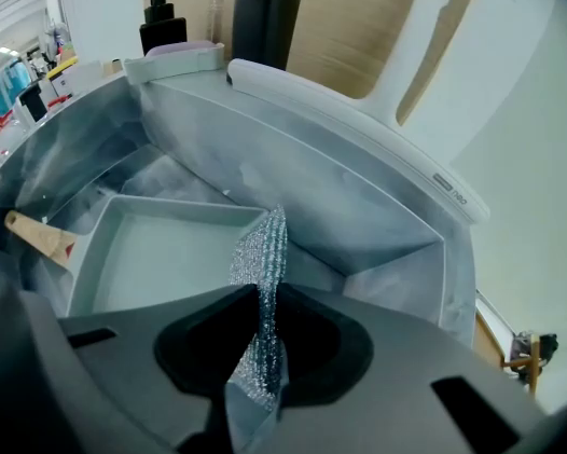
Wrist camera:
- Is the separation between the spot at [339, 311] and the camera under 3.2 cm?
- no
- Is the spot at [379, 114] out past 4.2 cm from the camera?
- yes
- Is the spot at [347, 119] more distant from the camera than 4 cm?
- yes
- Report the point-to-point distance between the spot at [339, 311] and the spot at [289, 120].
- 12.1 cm
